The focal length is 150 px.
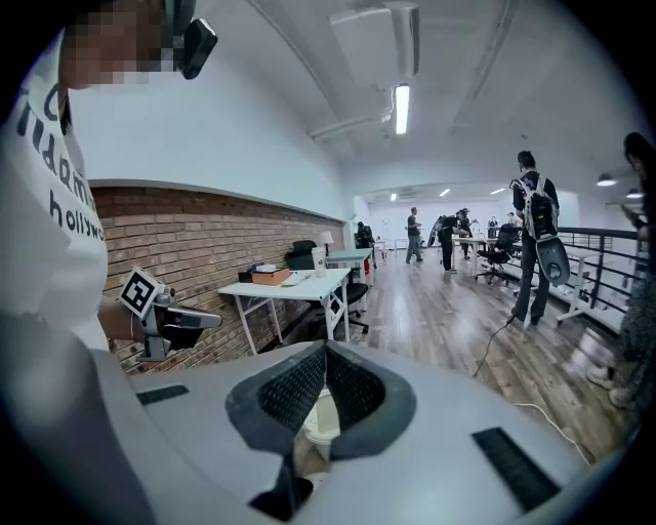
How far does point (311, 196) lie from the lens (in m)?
2.106

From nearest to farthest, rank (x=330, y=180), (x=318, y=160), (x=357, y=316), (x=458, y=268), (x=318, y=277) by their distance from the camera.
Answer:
(x=318, y=277) < (x=357, y=316) < (x=318, y=160) < (x=330, y=180) < (x=458, y=268)

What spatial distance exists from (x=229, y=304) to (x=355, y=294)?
107.8 centimetres

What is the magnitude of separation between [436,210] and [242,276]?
19.785ft

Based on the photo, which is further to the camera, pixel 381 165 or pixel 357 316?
pixel 381 165

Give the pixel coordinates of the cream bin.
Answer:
(325, 414)

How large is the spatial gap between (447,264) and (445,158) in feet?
8.195

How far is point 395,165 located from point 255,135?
3270mm

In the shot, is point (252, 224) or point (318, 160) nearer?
point (252, 224)

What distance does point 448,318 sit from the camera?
1.456 m

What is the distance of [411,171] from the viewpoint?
3047mm

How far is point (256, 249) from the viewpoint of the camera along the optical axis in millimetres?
1339

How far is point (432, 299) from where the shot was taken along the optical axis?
197.2 centimetres

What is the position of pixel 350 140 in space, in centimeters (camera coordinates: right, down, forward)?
(50.2, -267.2, 280.3)

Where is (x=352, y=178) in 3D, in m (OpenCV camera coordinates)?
(0.631, -2.143, 3.547)

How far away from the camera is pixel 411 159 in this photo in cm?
297.0

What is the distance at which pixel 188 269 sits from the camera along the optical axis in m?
0.780

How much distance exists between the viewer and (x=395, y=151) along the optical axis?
304.0cm
